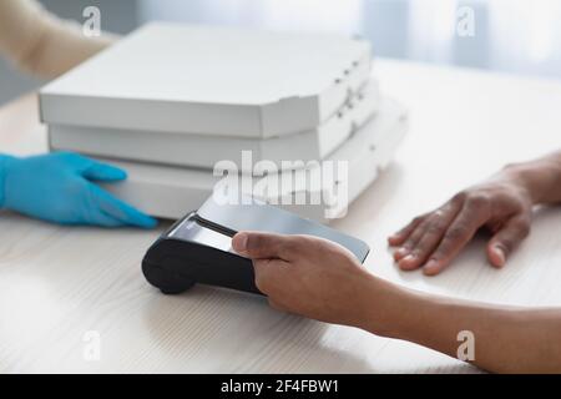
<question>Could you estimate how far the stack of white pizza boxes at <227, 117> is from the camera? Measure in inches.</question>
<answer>62.2 in</answer>
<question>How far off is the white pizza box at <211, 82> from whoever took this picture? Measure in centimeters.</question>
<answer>164.1 cm</answer>
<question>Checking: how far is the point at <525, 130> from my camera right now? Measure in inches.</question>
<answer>72.8 in</answer>
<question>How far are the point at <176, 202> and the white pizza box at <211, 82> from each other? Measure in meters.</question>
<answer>0.145 m</answer>
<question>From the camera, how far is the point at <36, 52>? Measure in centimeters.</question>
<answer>205.1 cm</answer>
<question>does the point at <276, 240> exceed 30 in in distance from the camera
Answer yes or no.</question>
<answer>yes</answer>
